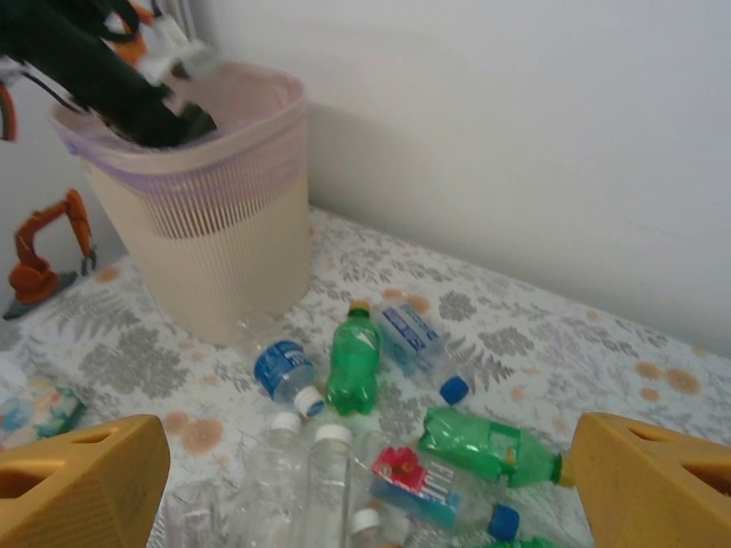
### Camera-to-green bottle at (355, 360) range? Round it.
54 centimeters

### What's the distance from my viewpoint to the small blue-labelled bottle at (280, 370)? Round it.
52 centimeters

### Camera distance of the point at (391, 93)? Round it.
71 centimeters

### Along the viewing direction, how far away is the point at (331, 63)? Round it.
73 centimeters

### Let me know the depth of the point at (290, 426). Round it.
49 centimeters

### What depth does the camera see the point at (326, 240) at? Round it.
80 centimeters

